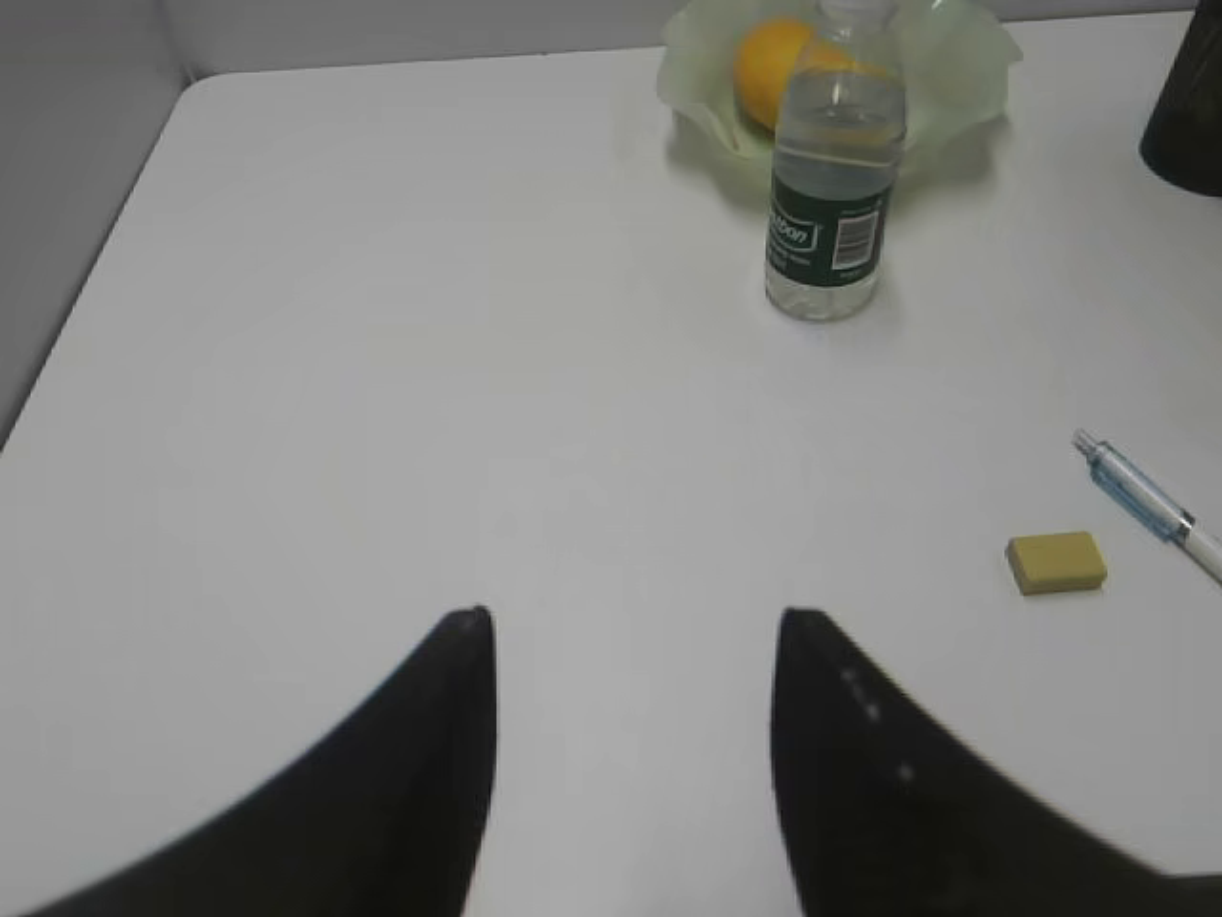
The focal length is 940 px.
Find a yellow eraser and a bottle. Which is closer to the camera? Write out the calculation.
Yellow eraser: at (1062, 562), depth ≈ 37.9 cm
Bottle: at (837, 151), depth ≈ 41.9 cm
Depths: 37.9 < 41.9
Closer: yellow eraser
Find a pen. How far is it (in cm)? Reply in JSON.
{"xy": [1114, 472], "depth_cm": 40.9}
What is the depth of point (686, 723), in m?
0.355
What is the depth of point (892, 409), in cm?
44.8
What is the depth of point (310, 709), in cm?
36.7
